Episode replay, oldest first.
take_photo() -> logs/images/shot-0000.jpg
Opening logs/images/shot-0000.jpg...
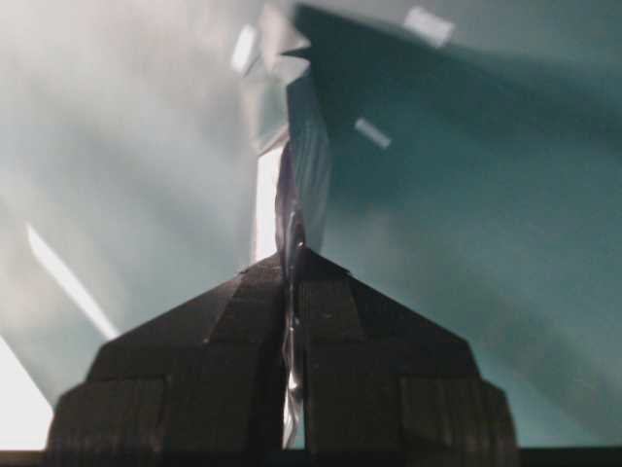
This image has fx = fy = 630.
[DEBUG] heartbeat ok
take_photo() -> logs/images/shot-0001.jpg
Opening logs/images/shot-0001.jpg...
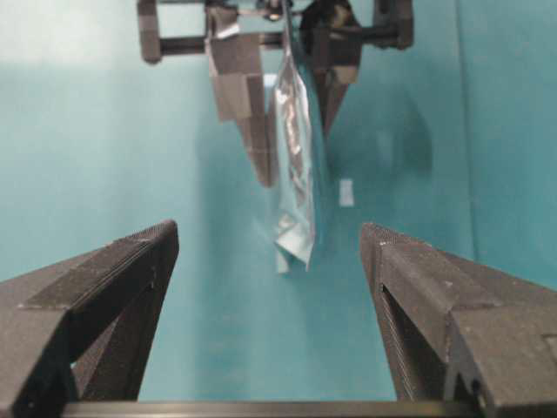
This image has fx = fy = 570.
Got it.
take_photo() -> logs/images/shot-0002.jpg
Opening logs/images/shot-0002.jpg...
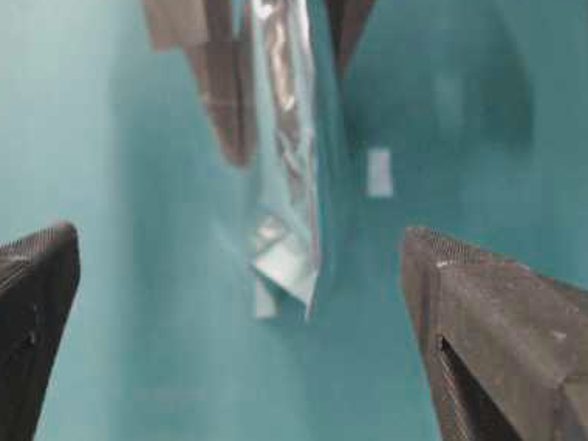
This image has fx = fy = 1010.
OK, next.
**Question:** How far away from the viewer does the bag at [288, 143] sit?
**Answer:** Estimated at 0.219 metres.

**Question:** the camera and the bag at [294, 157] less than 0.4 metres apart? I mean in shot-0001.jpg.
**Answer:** yes

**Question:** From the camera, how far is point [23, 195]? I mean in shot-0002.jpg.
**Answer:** 0.376 metres.

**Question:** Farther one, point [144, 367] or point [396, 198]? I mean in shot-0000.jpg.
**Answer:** Point [396, 198] lies farther out.

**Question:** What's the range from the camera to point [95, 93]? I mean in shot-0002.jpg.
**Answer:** Maybe 0.385 metres.

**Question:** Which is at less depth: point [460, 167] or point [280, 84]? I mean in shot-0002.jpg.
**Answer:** Point [280, 84] is the nearer one.

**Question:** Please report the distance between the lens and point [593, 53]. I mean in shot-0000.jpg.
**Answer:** 0.203 metres.

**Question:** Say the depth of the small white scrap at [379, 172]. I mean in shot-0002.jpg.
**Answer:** I'd estimate 0.393 metres.

